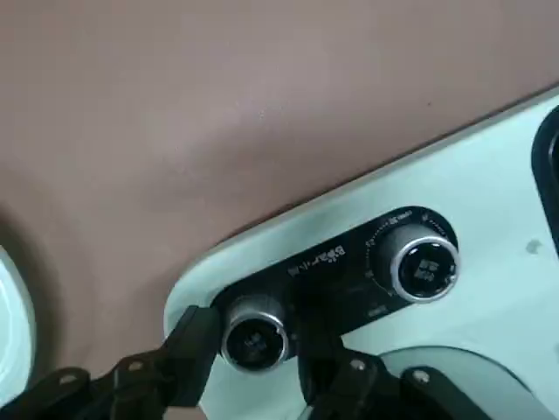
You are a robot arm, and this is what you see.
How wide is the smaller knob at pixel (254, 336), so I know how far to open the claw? Approximately 1.1 inches.
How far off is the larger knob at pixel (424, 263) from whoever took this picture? Approximately 5.6 inches.
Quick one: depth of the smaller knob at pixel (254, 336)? Approximately 5.7 inches.
